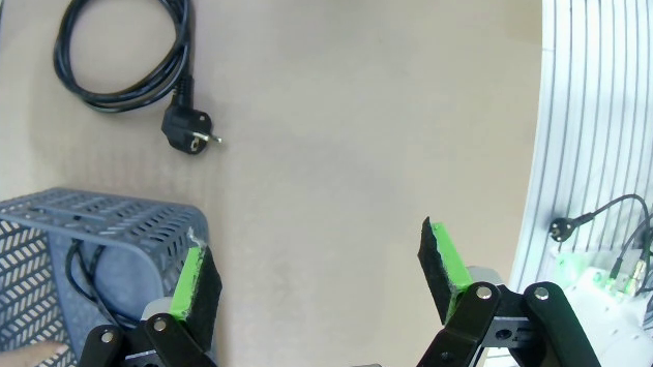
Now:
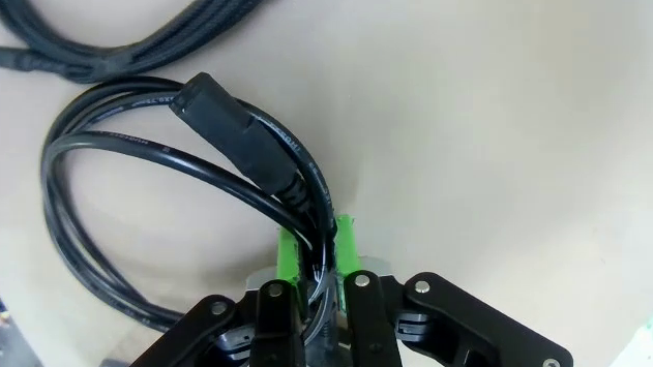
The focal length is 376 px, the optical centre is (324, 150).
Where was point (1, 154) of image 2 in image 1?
[43, 22]
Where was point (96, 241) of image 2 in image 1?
[77, 66]
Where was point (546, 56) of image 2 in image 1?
out of view
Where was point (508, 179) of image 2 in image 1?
[290, 5]
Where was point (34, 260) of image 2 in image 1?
[34, 94]
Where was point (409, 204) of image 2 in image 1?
[234, 21]
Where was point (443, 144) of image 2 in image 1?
out of view
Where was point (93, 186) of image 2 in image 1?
[87, 29]
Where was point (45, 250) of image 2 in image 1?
[44, 83]
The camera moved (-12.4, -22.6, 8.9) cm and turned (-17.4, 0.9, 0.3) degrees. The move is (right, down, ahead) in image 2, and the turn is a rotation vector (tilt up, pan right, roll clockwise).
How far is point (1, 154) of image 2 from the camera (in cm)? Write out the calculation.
Same point in image 1: (43, 22)
Lens distortion: too large to triangulate
Estimated depth ~ 16.0 cm
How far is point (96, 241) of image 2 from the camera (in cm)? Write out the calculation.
Same point in image 1: (77, 66)
Lens distortion: too large to triangulate
Estimated depth ~ 18.3 cm
